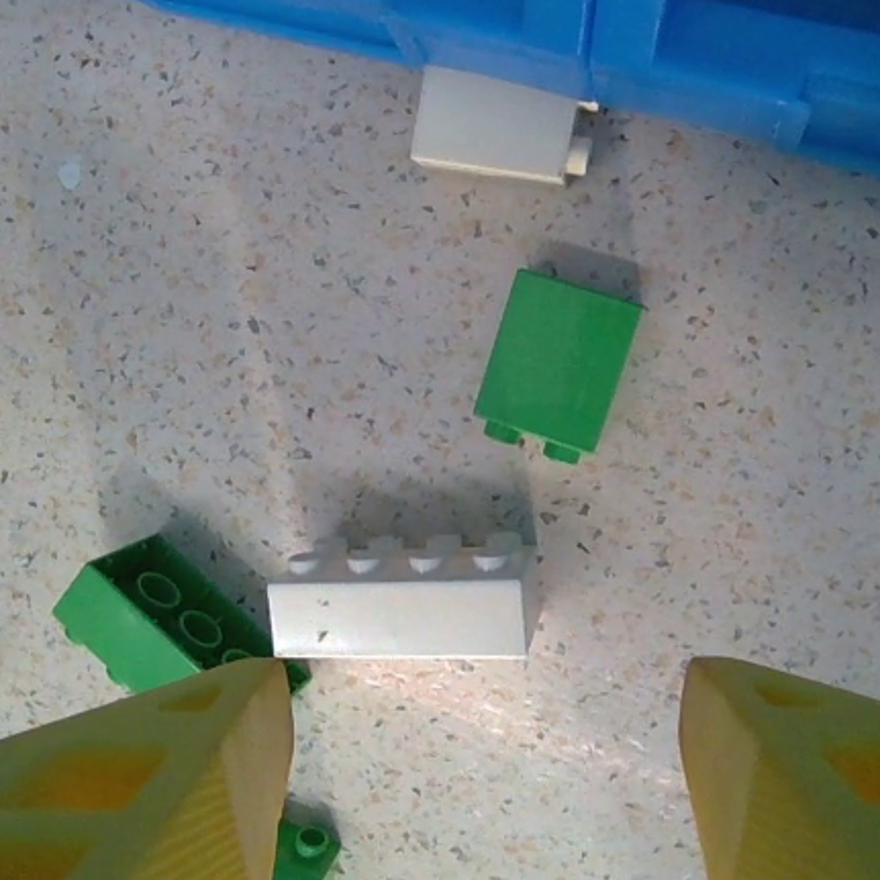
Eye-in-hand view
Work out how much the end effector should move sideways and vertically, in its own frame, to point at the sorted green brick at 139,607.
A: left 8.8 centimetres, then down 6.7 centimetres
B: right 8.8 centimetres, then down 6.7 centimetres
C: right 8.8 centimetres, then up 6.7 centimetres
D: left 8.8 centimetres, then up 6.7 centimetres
A: left 8.8 centimetres, then down 6.7 centimetres
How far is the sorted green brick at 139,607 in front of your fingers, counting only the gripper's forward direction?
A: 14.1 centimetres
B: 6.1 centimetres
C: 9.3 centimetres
C: 9.3 centimetres
